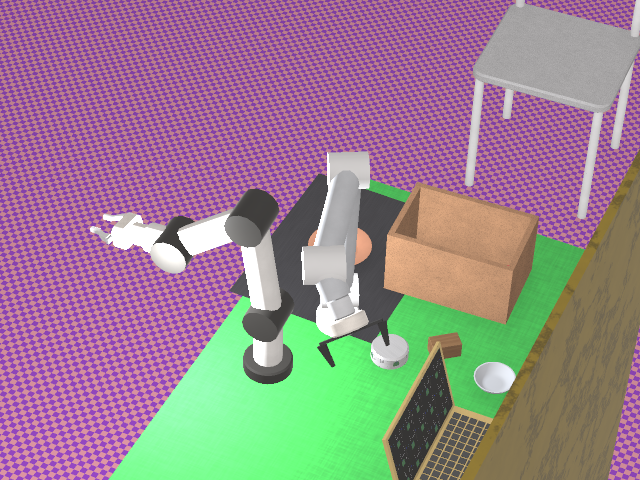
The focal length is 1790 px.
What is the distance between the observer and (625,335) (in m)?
4.219

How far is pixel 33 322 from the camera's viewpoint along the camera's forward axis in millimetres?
5310

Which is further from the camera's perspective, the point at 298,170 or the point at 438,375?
the point at 298,170

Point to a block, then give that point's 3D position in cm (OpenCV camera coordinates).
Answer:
(447, 345), at (28.5, 23.6, 401.0)

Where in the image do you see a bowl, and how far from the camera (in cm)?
[494,377], 399.1 cm

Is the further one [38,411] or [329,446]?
[38,411]

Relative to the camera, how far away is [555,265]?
4266 millimetres

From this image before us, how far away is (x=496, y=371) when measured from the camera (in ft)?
13.114

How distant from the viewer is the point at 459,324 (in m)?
4.115

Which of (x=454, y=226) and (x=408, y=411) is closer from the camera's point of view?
(x=408, y=411)

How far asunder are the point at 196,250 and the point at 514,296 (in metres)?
0.795

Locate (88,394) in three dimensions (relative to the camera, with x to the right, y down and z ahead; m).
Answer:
(-0.659, 0.440, 5.106)

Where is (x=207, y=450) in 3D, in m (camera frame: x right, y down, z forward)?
(-0.240, 0.449, 3.822)

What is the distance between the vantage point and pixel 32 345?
5.241m

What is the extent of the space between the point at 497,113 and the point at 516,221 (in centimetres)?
197.0

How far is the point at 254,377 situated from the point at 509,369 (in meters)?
0.566

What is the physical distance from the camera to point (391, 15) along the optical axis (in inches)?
255.26

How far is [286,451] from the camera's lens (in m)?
3.825

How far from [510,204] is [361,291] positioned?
1.657 m
